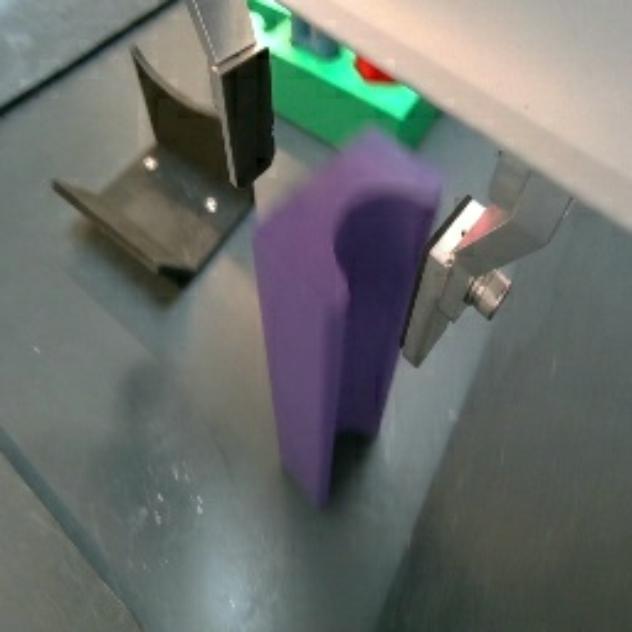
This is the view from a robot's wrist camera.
As for point x=134, y=571 and point x=559, y=504, the farther away is point x=134, y=571.
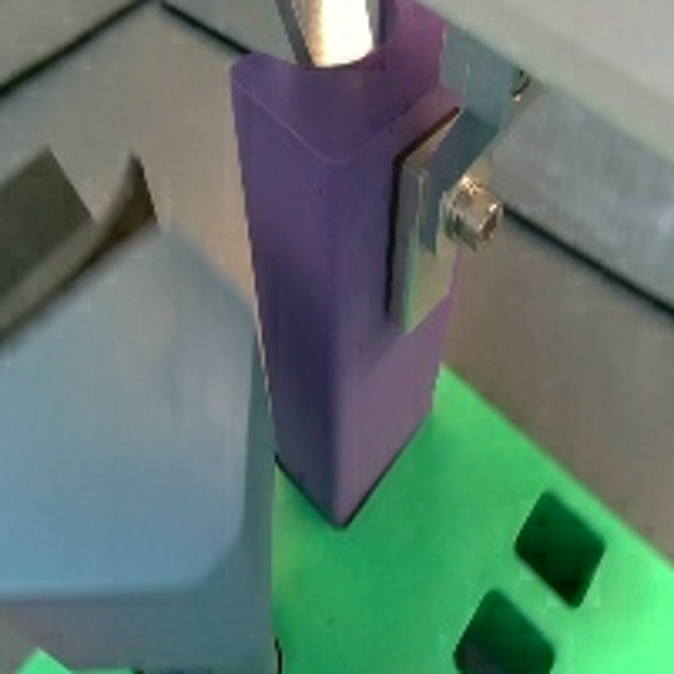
As for point x=229, y=662 and point x=58, y=119, the farther away is point x=58, y=119.
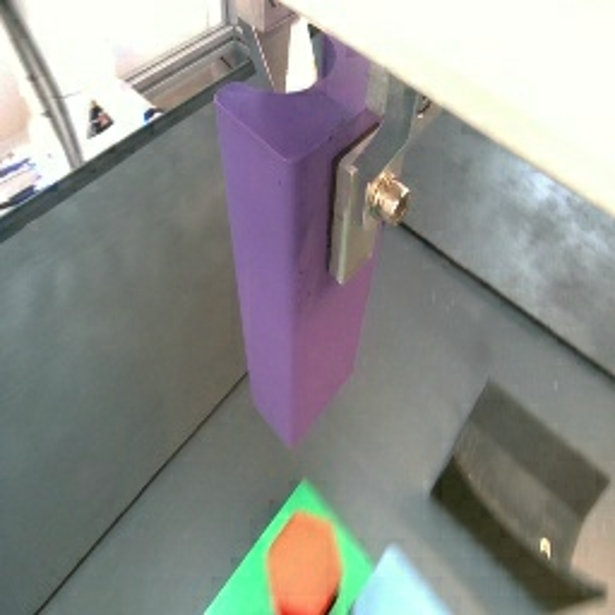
As for point x=313, y=467 and point x=157, y=78, the farther away is point x=157, y=78.
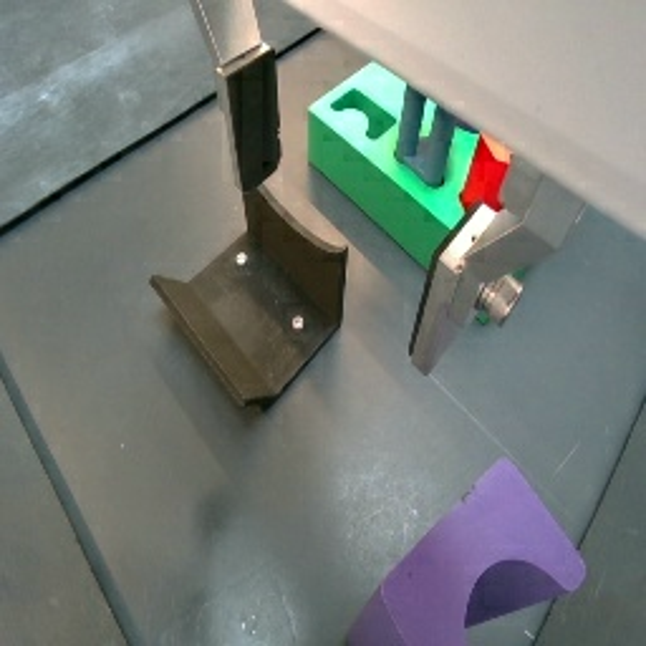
As for point x=200, y=349 and point x=359, y=124, the farther away is point x=359, y=124.
